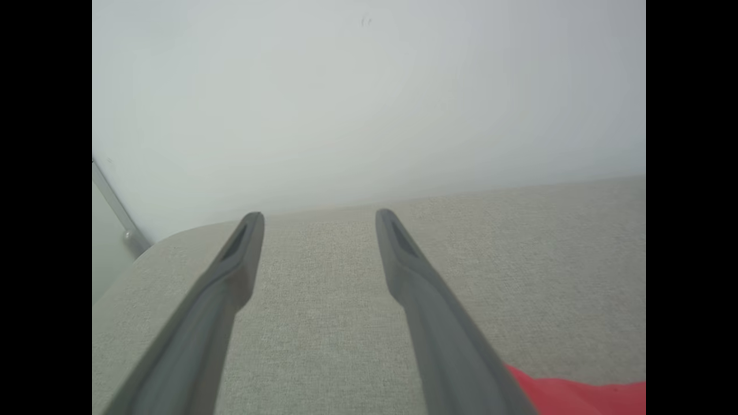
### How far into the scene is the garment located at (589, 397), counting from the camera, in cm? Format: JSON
{"value_cm": 19.1}

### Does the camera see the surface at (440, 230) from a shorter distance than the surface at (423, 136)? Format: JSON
{"value": true}

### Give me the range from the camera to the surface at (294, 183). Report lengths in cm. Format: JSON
{"value_cm": 63.0}

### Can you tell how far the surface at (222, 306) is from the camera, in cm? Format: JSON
{"value_cm": 6.9}

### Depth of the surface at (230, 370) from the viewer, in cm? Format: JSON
{"value_cm": 22.9}

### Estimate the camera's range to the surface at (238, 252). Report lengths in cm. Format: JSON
{"value_cm": 8.1}

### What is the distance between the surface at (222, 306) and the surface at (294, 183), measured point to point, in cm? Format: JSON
{"value_cm": 58.2}

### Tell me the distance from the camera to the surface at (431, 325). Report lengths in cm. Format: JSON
{"value_cm": 6.8}

